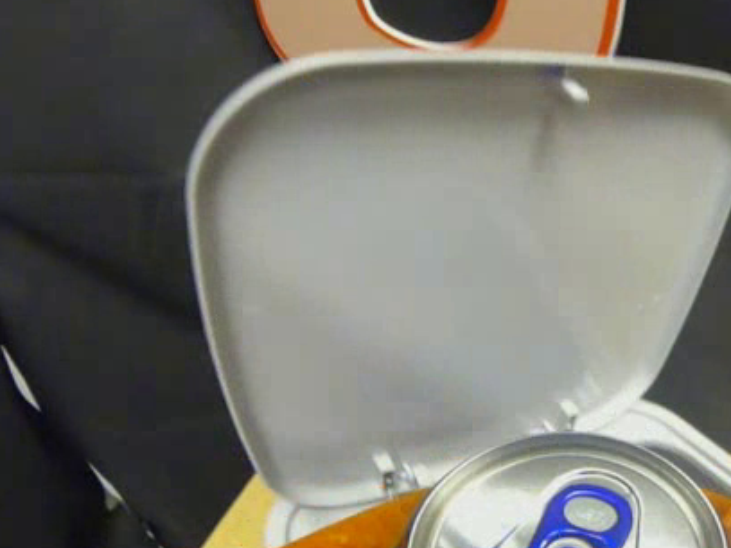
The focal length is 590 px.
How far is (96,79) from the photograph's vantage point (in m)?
0.448

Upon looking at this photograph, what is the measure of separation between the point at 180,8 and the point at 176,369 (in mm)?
437

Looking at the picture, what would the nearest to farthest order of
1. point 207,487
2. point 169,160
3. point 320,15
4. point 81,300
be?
point 320,15 < point 169,160 < point 81,300 < point 207,487

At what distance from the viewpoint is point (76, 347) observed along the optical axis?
643 millimetres

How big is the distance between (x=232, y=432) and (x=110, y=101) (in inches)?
17.78

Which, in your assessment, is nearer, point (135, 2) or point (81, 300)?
point (135, 2)

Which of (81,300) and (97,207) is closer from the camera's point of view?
(97,207)

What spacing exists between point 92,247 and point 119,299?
72 millimetres

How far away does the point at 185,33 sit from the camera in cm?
40.8

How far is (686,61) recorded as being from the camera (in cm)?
28.0

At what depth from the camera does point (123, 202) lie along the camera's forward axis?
517 millimetres

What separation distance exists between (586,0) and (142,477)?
2.854 ft

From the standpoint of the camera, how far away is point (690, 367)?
17.47 inches

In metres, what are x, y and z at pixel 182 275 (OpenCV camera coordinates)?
(-0.188, 0.005, 0.563)

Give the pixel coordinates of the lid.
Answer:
[467,261]

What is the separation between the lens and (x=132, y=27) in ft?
1.361

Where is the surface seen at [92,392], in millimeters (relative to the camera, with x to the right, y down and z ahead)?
(-374, 176, 688)

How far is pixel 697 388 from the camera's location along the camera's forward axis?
1.504 ft
